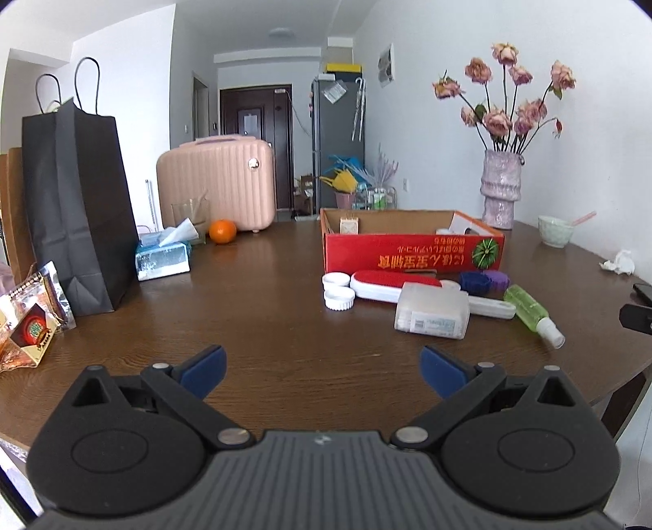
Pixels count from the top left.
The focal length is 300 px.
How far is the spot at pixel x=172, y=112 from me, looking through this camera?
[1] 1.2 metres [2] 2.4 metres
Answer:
2
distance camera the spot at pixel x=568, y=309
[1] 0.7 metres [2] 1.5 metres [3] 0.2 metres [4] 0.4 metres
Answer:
4
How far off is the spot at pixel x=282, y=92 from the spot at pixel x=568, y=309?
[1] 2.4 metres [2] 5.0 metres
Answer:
2
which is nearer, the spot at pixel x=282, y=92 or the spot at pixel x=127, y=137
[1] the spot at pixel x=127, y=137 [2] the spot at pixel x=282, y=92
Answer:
1
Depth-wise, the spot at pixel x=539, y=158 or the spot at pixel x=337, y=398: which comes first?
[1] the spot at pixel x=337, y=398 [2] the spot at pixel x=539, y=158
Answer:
1
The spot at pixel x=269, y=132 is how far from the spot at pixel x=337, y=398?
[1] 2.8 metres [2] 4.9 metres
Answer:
2
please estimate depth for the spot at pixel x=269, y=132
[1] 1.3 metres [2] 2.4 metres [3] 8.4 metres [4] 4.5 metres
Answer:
4
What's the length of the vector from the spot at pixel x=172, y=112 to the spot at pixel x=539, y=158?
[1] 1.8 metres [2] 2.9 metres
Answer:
2
